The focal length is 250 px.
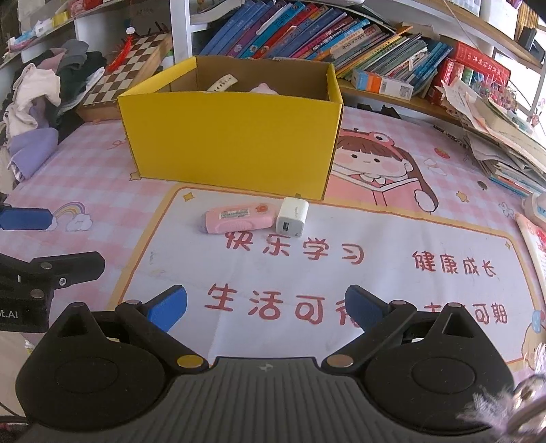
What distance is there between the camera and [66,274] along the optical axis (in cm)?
10.6

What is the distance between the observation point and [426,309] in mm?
194

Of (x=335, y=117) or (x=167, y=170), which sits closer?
(x=335, y=117)

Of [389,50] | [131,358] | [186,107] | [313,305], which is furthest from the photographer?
[389,50]

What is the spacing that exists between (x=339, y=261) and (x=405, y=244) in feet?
0.28

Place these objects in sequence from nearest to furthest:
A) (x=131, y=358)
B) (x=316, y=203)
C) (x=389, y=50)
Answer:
(x=131, y=358) < (x=316, y=203) < (x=389, y=50)

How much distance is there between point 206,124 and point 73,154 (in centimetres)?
32.7

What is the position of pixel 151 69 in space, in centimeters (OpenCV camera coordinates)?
(-26.5, -37.2, 47.5)

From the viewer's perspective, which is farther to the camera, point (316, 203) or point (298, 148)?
point (316, 203)

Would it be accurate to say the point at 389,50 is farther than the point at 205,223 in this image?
Yes

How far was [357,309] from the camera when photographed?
11.6cm

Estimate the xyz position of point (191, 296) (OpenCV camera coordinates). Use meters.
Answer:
(-0.061, 0.059, 0.202)

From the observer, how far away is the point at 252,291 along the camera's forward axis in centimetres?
20.9

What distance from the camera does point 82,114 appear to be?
434 millimetres

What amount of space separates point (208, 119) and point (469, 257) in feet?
1.10

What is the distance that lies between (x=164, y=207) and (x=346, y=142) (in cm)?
29.2

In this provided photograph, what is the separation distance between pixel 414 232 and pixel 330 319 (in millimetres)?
154

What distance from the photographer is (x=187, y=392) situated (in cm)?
4.2

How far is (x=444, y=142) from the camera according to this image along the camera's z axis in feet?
1.42

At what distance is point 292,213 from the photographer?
235 millimetres

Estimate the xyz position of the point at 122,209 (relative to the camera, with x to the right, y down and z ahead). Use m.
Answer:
(-0.167, -0.020, 0.268)

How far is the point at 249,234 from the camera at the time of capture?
0.817 feet

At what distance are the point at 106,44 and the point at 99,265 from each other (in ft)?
3.05
